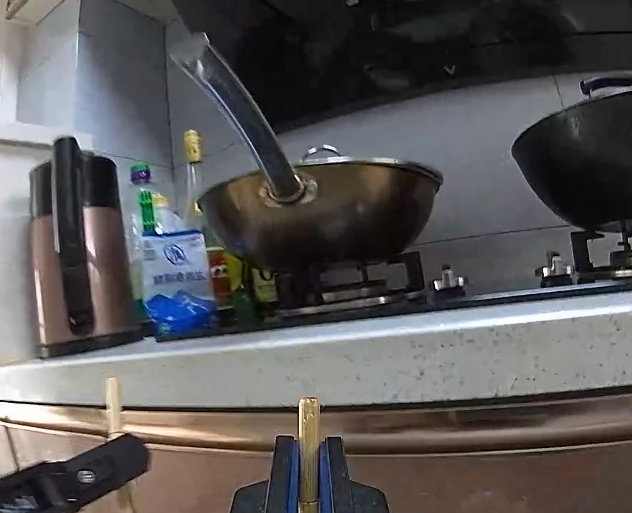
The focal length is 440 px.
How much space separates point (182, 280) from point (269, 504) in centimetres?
60.1

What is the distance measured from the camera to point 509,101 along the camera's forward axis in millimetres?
766

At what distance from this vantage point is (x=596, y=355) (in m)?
0.207

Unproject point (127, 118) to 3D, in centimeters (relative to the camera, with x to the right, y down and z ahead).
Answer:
(-43.0, -33.8, 93.5)

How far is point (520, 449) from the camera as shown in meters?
0.228

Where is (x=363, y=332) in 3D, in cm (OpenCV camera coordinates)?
(3.0, 4.6, 26.9)

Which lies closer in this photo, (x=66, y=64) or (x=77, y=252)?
(x=77, y=252)

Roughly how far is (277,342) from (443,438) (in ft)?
0.412

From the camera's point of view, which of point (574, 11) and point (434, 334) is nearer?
point (434, 334)

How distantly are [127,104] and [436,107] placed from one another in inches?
27.01

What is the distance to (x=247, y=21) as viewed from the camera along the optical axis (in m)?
0.762

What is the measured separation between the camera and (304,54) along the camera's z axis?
0.811m

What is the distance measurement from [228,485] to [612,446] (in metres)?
0.285

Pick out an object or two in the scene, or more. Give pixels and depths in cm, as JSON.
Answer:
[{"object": "countertop", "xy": [441, 349], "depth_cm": 24.4}]

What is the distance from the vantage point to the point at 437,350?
0.804 feet

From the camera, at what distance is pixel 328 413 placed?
0.907ft

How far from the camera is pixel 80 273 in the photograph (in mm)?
468

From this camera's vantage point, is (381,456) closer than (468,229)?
Yes
